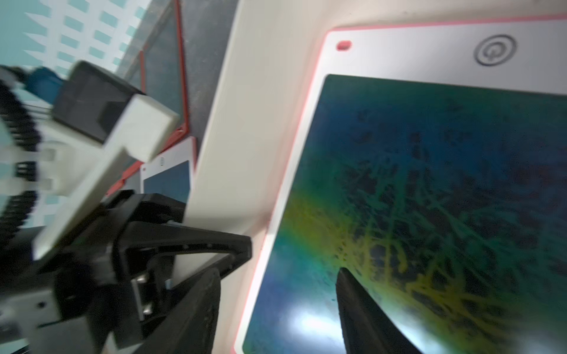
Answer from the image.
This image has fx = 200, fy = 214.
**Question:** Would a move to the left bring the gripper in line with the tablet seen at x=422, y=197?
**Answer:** No

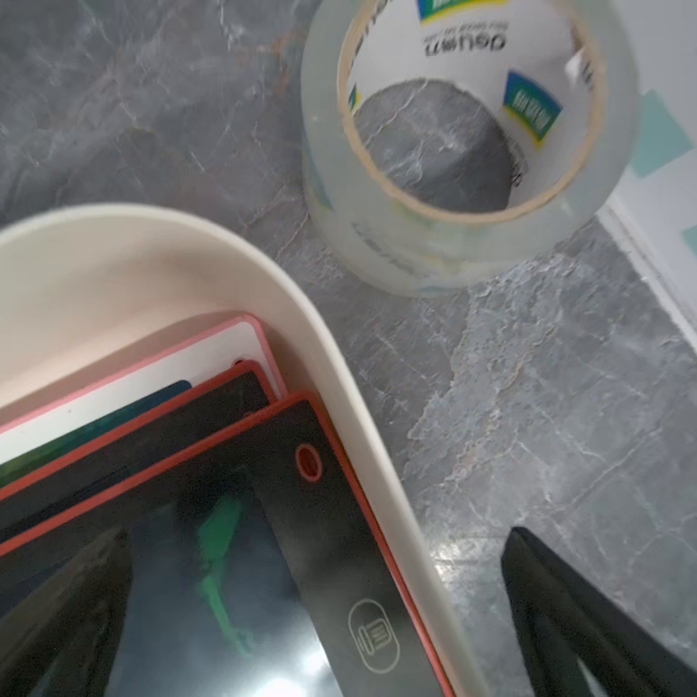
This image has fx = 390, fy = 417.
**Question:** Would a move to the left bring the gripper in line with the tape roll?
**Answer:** No

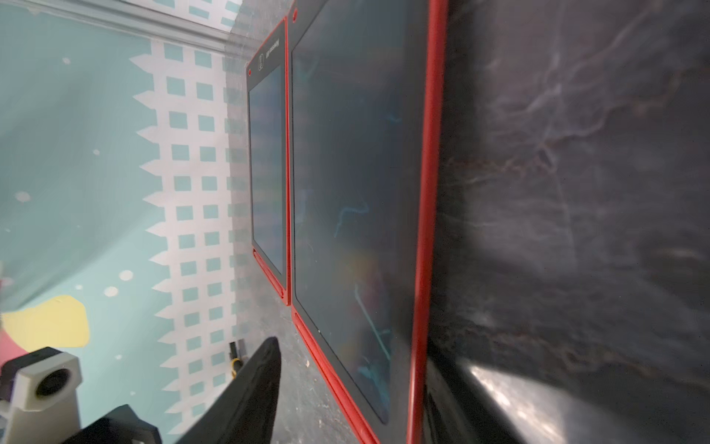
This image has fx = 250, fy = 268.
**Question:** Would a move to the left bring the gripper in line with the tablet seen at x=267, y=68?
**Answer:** Yes

